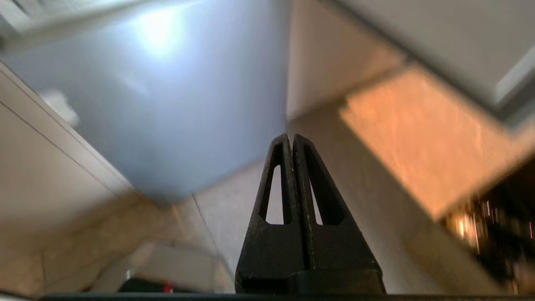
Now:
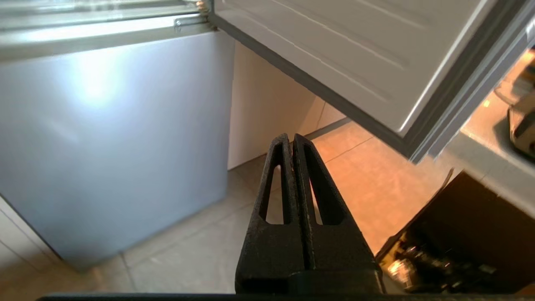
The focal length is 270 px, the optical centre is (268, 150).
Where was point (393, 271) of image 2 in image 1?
[462, 230]
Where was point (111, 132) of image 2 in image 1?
[175, 87]
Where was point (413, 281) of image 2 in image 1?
[484, 242]
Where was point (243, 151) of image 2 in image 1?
[304, 97]
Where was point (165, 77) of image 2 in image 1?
[223, 27]
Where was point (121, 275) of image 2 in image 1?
[194, 214]
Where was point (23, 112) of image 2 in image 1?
[99, 72]
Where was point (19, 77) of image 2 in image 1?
[92, 39]
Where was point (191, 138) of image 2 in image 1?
[250, 89]
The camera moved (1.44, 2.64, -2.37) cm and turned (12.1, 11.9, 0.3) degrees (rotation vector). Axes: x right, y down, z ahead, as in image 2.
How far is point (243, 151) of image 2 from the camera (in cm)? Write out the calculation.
Match in image 1: (304, 97)
Lens distortion: small
With the camera's turn undone = (304, 97) rotated by (-12.1, -11.9, -0.3) degrees = (247, 155)
Disparity in x = 247 − 243 = 4 px, too small to triangulate
Depth ≈ 120.4 cm
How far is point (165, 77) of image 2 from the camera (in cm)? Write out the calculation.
Match in image 1: (223, 27)
Lens distortion: small
With the camera's turn undone = (223, 27) rotated by (-12.1, -11.9, -0.3) degrees = (167, 86)
Disparity in y = 86 − 77 = 9 px, too small to triangulate
Depth ≈ 66.8 cm
